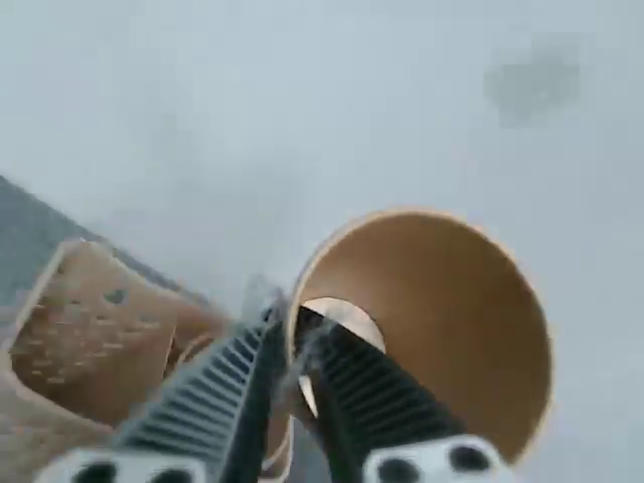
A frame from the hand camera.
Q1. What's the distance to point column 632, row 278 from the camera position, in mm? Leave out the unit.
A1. 439

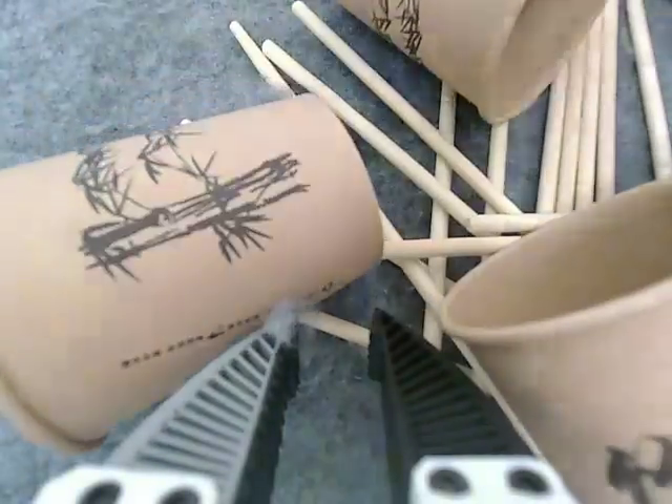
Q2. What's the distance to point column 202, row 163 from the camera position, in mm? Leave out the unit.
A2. 109

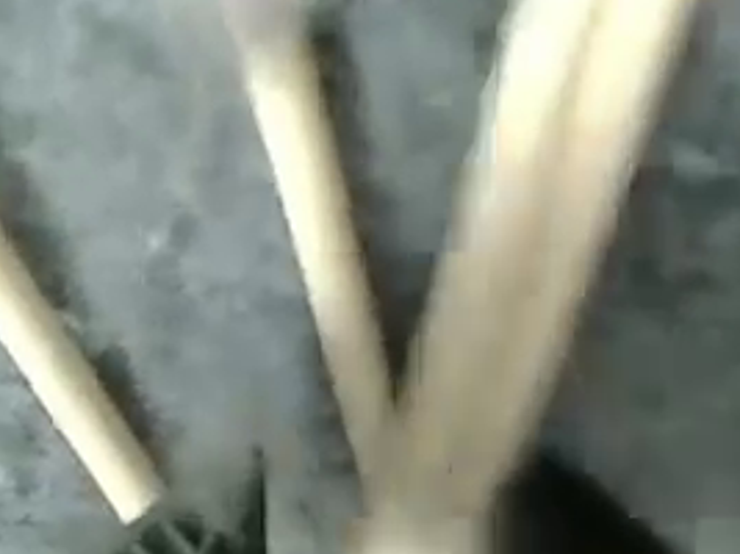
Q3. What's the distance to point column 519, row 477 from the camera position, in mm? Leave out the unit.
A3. 120

